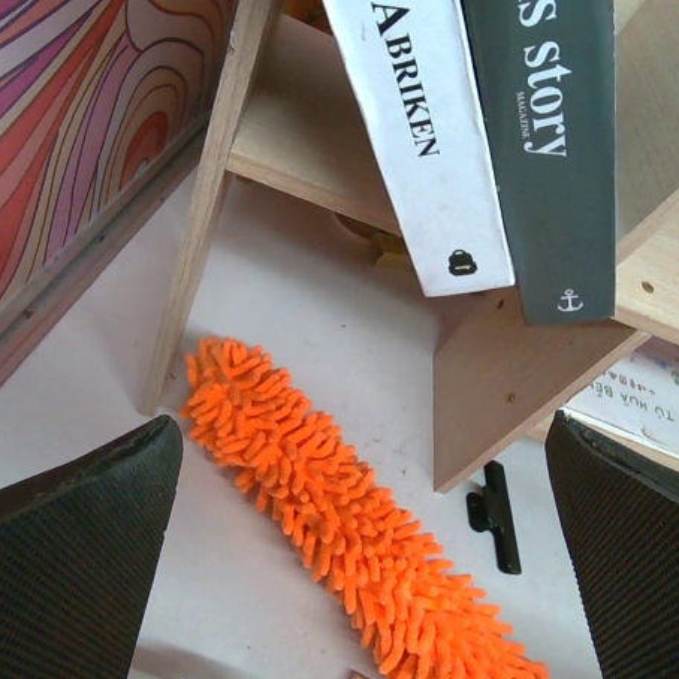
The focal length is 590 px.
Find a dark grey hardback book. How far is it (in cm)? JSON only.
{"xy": [543, 53], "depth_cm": 16.8}
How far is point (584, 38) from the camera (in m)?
0.16
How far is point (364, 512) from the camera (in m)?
0.39
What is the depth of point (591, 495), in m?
0.12
